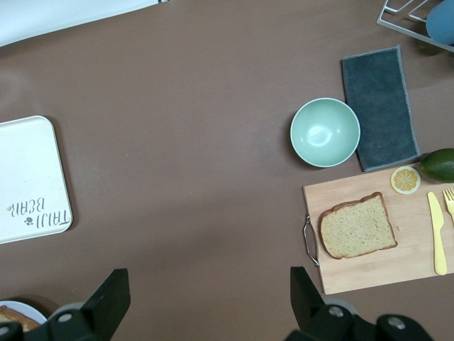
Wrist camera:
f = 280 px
Along the camera's viewing axis, the plain brown bread slice at (355, 229) is 21.9 inches out.
The width across the lemon slice at (406, 179) works out to 2.3 inches.
Edge to edge, the plain brown bread slice at (355, 229) spans 5.6 inches.
Relative to the camera, the cutting board at (407, 262) sits at a depth of 22.4 inches.
The camera sees the lemon slice at (406, 179) at a depth of 22.1 inches.
